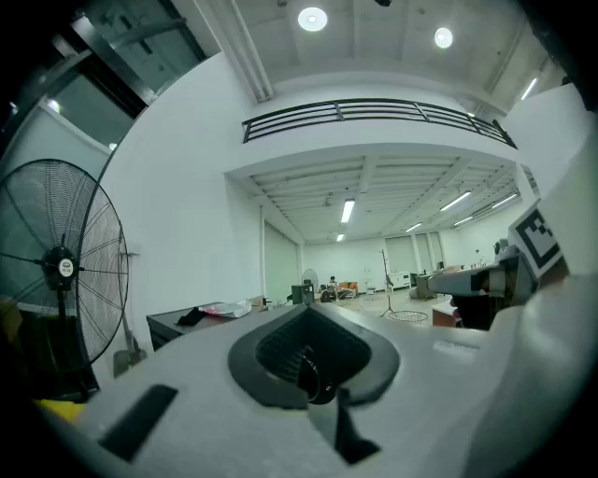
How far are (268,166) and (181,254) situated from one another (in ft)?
4.499

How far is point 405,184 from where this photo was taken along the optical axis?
2524 mm

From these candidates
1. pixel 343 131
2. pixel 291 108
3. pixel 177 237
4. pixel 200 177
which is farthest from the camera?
pixel 291 108

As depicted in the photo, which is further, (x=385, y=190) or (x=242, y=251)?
(x=385, y=190)

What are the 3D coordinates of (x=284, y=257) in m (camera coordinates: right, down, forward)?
(-0.554, 0.655, 4.364)

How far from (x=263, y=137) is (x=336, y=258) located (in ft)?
16.734

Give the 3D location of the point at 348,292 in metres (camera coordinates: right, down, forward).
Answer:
(1.841, 2.279, 5.340)

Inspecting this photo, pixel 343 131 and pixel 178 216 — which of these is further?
pixel 343 131

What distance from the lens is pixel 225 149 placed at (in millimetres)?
1661

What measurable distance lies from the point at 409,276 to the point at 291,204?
6057mm

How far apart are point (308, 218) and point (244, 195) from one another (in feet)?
7.575

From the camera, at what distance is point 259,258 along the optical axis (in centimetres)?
243.7

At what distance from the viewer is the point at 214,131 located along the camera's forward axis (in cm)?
140.2

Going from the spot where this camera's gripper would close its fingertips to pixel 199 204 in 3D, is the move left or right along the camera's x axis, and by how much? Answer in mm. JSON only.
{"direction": "left", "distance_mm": 1049}

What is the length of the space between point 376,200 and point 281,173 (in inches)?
93.24

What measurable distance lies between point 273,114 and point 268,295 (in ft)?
11.592

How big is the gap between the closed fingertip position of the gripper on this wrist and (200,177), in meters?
1.705

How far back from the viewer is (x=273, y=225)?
3624 millimetres

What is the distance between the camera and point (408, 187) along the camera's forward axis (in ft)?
8.628

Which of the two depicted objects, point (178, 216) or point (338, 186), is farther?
point (338, 186)

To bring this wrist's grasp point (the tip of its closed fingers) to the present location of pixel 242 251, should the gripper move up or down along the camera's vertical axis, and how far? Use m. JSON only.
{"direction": "down", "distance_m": 0.168}

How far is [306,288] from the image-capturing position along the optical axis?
3103 mm

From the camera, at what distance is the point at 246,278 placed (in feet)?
6.372

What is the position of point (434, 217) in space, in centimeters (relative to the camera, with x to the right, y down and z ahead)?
(527.2, -77.1, 444.6)

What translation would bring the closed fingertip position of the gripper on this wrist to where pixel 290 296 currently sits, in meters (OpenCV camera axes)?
(-0.393, 1.859, 4.169)

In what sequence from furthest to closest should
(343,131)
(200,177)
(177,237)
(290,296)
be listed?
(290,296) > (343,131) > (200,177) > (177,237)

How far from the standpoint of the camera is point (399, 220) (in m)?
4.418
